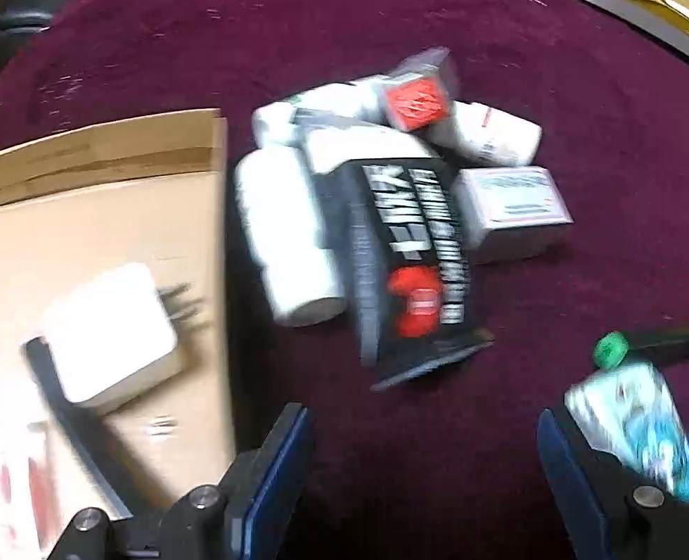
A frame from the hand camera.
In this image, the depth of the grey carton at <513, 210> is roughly 18 cm.
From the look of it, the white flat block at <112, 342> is 15 cm from the camera.
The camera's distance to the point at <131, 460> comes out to 15 cm.
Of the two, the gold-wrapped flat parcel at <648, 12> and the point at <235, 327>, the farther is the gold-wrapped flat parcel at <648, 12>.
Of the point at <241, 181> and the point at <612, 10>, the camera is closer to the point at <241, 181>.
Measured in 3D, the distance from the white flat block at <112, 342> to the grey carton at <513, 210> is 18 cm.
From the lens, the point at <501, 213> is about 18 cm away.
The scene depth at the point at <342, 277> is 17 cm.
